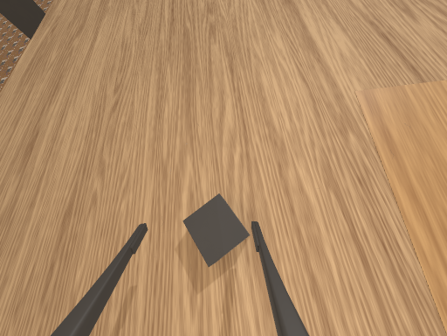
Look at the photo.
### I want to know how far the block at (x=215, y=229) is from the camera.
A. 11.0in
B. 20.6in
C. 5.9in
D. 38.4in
C

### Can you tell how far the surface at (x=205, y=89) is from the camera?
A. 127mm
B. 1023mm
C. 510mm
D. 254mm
D

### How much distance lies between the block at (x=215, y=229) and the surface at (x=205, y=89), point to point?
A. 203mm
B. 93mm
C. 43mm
A

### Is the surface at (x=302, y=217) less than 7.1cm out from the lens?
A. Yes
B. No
B

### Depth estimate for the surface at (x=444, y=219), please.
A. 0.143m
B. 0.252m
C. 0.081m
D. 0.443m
A

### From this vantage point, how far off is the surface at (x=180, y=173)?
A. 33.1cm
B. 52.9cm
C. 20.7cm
C

